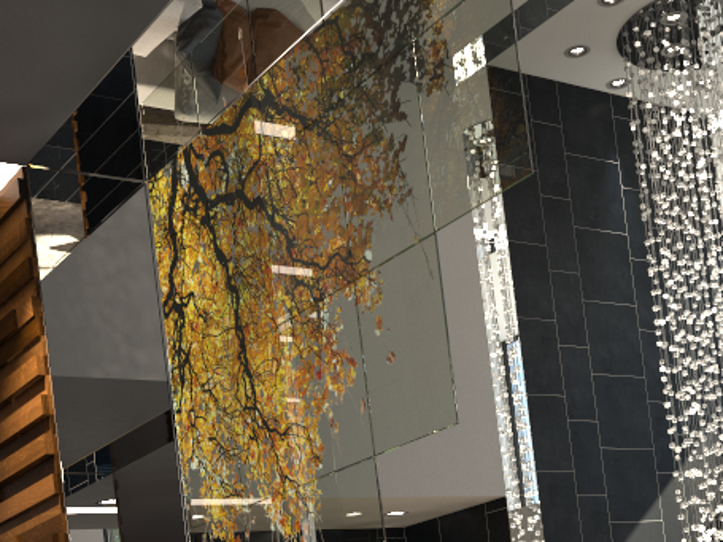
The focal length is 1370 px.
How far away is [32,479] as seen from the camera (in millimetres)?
3421

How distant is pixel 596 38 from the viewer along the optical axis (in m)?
10.5

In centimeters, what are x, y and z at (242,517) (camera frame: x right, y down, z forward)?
(-45, 89, 511)

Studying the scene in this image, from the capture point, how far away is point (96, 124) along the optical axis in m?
3.35

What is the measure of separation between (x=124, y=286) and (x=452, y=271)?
21.2ft

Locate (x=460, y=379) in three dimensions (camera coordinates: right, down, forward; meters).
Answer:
(0.67, 0.72, 9.64)

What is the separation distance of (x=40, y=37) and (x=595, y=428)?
25.5 feet

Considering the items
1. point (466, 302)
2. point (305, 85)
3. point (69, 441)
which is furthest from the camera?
point (466, 302)

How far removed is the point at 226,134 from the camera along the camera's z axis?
5350 millimetres

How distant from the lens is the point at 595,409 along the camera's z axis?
1025 centimetres

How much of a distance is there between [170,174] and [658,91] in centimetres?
549

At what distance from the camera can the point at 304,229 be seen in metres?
4.84

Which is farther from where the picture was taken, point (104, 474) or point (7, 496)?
point (7, 496)

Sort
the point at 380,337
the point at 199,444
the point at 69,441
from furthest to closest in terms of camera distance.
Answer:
the point at 199,444, the point at 380,337, the point at 69,441

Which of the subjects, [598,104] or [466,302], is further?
[598,104]

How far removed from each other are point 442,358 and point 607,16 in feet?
21.3

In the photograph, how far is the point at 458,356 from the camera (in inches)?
382

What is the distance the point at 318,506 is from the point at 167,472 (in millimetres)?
1294

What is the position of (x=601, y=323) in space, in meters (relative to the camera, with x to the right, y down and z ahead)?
(1.80, 0.37, 10.55)

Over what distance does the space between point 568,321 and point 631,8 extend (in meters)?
2.12

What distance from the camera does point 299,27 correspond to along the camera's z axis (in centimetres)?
302

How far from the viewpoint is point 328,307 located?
4685 millimetres

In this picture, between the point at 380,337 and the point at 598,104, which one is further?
the point at 598,104
